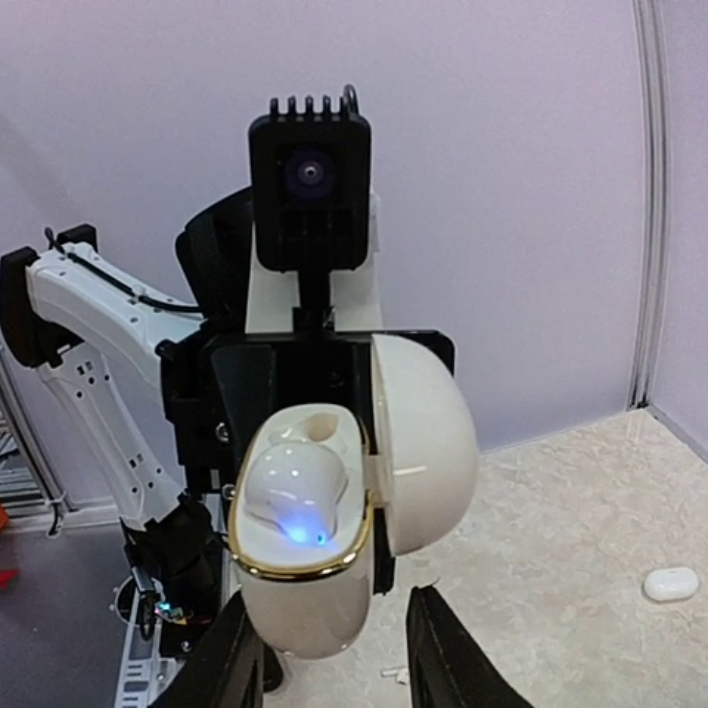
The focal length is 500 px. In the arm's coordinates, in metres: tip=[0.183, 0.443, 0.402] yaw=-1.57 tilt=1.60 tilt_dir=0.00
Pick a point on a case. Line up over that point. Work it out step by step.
Case: at (297, 598)
Going straight down, the gripper lands at: (333, 611)
Error right in the image ≈ -0.001 m
Error up in the image ≈ -0.018 m (measured in the arm's xy plane; from this camera angle, the point appears above the landing spot)
Image right, in the arm's axes = (cos(yaw), sin(yaw)) = (cos(-1.57), sin(-1.57)) = (0.001, -1.000)
Image up, in the arm's axes = (-sin(yaw), cos(yaw)) = (1.000, 0.001)
Move = error right × image right + error up × image up = -0.001 × (0.001, -1.000) + (-0.018) × (1.000, 0.001) = (-0.018, 0.001) m
New position = tip + move = (0.183, 0.443) + (-0.018, 0.001) = (0.165, 0.444) m
Length of the move = √((-0.018)² + 0.001²) = 0.018 m
Already lined up (within 0.02 m)? 0.018 < 0.02, so yes
